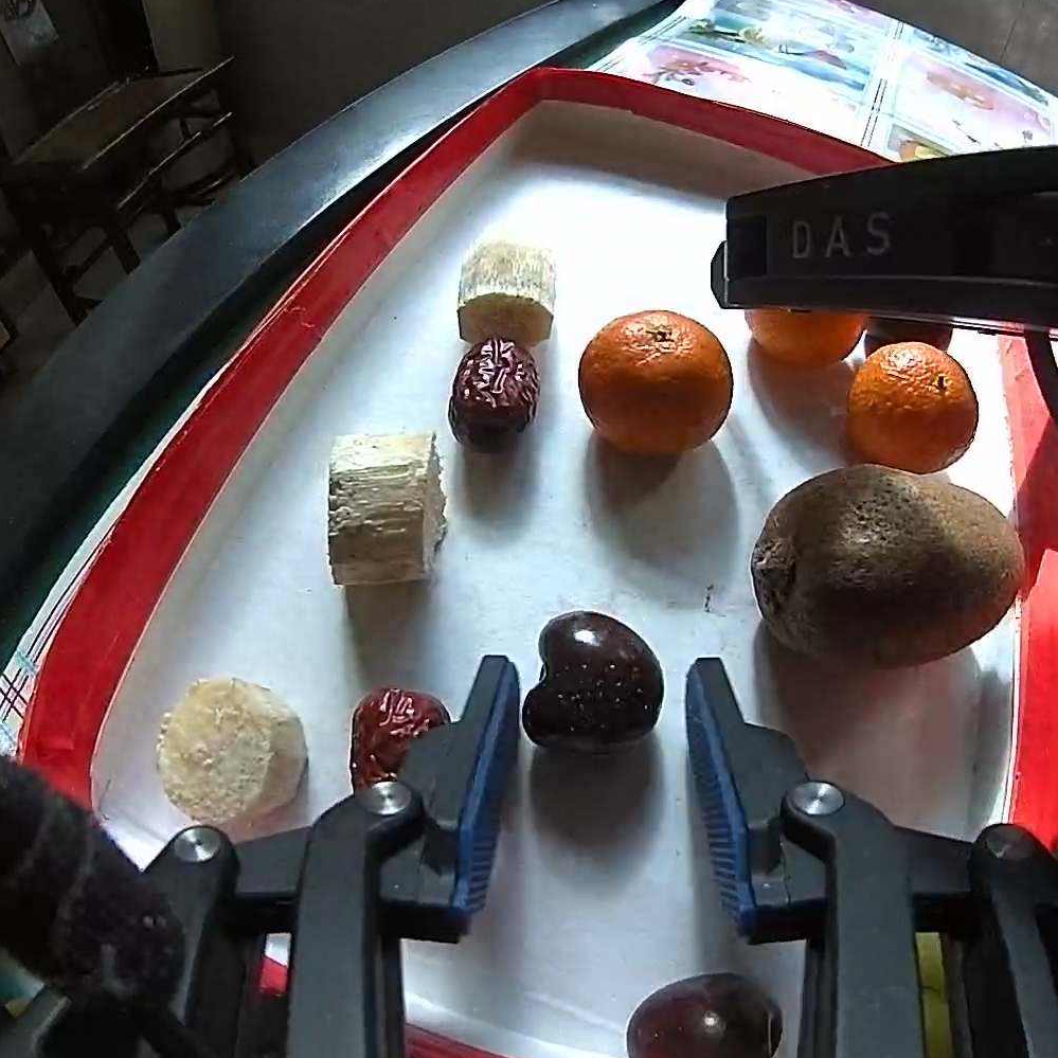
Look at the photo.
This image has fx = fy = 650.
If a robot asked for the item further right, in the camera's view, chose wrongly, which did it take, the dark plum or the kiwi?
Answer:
the dark plum
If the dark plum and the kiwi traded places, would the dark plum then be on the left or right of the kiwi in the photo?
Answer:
right
